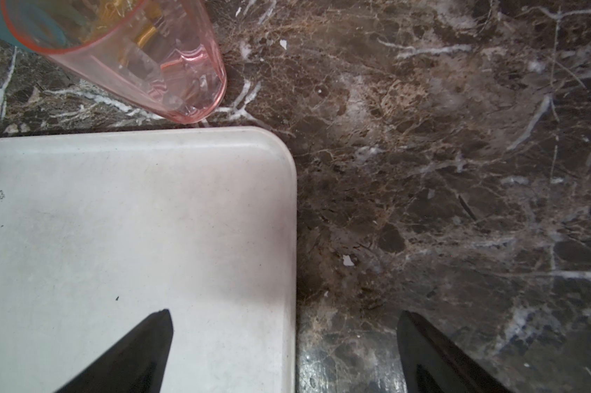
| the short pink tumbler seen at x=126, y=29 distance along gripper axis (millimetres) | 47 |
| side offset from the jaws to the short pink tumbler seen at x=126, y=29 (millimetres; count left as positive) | 63 |
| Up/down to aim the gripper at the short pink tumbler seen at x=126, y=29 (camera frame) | up |
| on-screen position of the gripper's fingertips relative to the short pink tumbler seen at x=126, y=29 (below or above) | below |
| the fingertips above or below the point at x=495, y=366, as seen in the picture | above |
